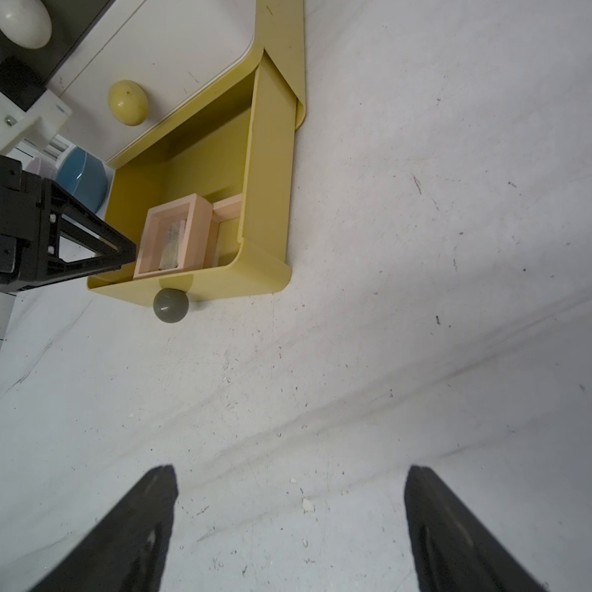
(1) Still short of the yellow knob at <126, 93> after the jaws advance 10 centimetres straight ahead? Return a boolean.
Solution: true
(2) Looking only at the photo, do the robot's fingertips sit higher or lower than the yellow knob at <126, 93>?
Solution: lower
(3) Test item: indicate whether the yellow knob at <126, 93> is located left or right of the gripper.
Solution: left
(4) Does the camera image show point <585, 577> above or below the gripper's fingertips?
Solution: below
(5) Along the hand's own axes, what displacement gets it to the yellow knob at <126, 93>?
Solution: left by 12.3 centimetres; up by 10.4 centimetres; forward by 21.8 centimetres
